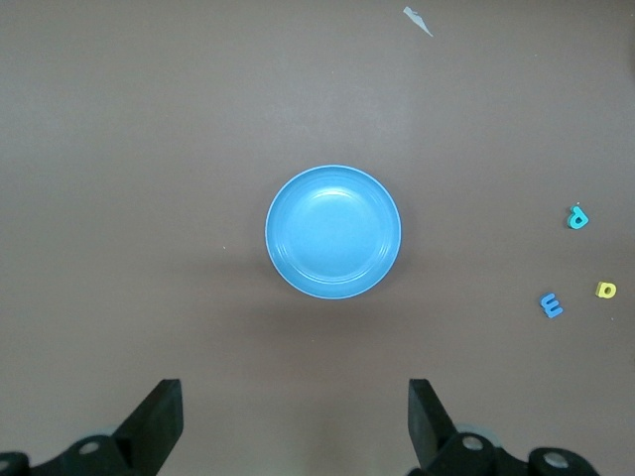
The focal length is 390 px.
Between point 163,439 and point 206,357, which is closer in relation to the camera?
point 163,439

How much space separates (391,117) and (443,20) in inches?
5.83

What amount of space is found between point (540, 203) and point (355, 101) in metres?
0.314

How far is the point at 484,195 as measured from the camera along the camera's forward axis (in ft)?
1.873

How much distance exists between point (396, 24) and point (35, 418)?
0.843 m

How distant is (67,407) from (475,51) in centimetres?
84.5

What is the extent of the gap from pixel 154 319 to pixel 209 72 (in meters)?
0.385

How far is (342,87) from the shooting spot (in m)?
0.547

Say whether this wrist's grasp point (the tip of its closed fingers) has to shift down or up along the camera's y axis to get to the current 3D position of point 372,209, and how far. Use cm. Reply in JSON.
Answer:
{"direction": "up", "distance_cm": 11.0}

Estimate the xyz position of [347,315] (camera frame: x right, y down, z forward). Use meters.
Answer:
(0.043, 0.115, 0.603)

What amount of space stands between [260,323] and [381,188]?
280 mm

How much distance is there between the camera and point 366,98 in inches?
21.64

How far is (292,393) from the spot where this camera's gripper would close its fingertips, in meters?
0.499

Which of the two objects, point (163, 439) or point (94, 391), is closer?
point (163, 439)

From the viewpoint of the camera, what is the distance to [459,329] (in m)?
0.605

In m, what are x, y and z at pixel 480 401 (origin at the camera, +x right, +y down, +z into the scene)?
(0.262, 0.260, 0.625)

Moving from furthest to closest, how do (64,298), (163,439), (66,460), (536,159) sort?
(64,298) > (536,159) > (163,439) > (66,460)

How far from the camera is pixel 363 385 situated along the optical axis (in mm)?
622

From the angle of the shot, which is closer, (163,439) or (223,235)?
(163,439)

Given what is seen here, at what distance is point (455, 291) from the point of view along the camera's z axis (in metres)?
0.595

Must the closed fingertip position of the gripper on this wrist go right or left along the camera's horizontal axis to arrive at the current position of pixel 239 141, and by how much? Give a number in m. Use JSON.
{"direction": "left", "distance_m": 0.108}

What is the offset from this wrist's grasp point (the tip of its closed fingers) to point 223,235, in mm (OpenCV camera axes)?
(-137, -73, 421)

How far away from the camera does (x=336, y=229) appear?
0.575 metres

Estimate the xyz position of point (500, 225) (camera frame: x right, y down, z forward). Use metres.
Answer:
(0.272, -0.025, 0.578)

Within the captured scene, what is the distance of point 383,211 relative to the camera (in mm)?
565

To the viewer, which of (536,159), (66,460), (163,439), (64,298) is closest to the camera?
(66,460)

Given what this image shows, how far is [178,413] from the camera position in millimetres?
151
